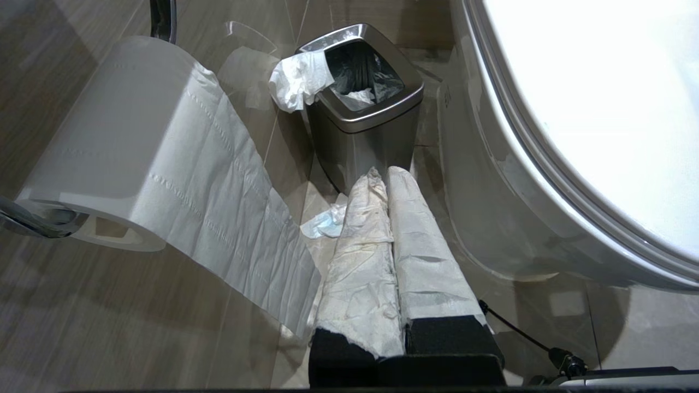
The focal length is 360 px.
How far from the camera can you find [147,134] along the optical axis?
6.38 inches

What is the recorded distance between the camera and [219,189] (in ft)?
0.693

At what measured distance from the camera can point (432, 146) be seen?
0.908 meters

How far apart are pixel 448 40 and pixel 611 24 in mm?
670

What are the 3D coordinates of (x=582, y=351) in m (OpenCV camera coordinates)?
(0.422, 0.276, 0.644)

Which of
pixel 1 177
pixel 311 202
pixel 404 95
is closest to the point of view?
pixel 1 177

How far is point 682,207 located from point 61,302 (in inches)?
19.85

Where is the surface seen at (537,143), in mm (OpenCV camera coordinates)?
(187, -57, 357)

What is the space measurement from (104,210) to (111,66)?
3.12 inches

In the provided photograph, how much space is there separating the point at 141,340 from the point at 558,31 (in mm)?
527

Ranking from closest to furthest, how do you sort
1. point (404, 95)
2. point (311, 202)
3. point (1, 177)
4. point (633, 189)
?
point (1, 177) < point (633, 189) < point (404, 95) < point (311, 202)

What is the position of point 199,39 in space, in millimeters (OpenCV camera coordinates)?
(-150, -159, 348)

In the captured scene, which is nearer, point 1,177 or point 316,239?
point 1,177

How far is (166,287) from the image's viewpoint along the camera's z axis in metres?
0.329

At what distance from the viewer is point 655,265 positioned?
329 millimetres

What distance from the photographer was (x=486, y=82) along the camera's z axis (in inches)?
16.92

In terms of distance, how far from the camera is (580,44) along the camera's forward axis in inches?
15.45

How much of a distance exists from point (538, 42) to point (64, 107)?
17.39 inches

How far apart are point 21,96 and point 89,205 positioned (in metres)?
0.092

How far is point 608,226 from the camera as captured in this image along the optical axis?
0.323 m

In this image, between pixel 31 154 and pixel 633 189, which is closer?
pixel 31 154

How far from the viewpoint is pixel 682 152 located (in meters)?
0.345

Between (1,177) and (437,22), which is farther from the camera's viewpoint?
(437,22)
